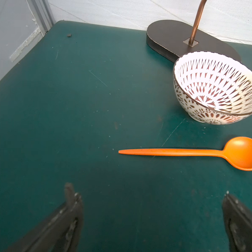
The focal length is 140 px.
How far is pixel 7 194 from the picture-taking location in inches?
6.48

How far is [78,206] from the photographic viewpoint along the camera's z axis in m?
0.098

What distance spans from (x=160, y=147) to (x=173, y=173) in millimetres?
33

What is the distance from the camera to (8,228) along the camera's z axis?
0.148 m

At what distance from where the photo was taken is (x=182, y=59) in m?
0.185

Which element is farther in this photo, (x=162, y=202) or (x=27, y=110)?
(x=27, y=110)

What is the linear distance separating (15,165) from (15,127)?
5.2 centimetres

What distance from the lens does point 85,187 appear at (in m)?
0.159

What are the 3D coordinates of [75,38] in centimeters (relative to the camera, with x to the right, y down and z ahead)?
(-10.7, -18.3, 33.6)

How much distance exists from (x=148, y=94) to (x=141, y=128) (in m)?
0.066

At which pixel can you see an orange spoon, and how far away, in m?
(194,153), 0.161 m

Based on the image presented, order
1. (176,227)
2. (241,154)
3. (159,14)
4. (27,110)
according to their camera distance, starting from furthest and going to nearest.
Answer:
(159,14) → (27,110) → (241,154) → (176,227)

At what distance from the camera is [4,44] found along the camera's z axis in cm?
31.9

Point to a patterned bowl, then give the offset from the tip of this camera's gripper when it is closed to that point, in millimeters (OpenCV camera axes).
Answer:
(215,87), offset (117, -103, 96)

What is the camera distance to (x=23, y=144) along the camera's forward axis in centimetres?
19.6

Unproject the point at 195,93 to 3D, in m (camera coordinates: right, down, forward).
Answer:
(0.103, -0.046, 0.194)

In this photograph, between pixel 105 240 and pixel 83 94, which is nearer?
pixel 105 240

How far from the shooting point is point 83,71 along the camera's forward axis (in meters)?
0.269

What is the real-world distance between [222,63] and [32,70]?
31.7 cm
